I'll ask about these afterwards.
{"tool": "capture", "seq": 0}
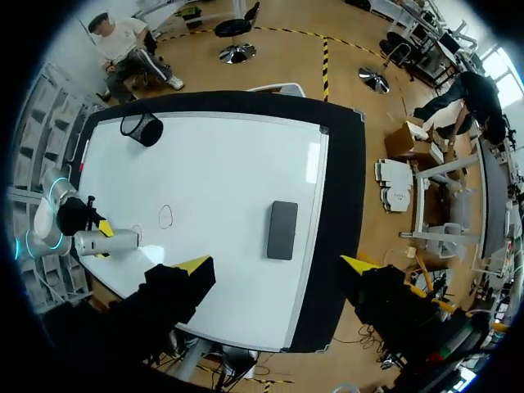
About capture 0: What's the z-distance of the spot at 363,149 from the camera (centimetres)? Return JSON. {"answer_cm": 37}
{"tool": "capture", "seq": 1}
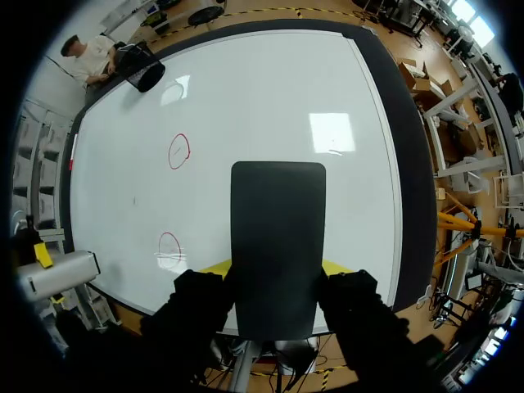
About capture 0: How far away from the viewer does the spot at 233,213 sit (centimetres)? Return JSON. {"answer_cm": 35}
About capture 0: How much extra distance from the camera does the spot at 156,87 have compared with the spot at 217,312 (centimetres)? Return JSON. {"answer_cm": 91}
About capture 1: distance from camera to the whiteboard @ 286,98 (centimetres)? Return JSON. {"answer_cm": 23}
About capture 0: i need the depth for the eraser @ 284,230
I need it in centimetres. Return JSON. {"answer_cm": 32}
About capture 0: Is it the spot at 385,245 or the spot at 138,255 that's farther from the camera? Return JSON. {"answer": "spot at 385,245"}
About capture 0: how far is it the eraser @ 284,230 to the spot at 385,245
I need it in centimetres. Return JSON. {"answer_cm": 122}
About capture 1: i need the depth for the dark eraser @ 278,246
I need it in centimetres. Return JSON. {"answer_cm": 9}
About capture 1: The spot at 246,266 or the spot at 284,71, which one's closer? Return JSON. {"answer": "spot at 246,266"}
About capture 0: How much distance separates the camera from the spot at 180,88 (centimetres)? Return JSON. {"answer_cm": 123}
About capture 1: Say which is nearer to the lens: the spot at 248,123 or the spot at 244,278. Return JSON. {"answer": "spot at 244,278"}
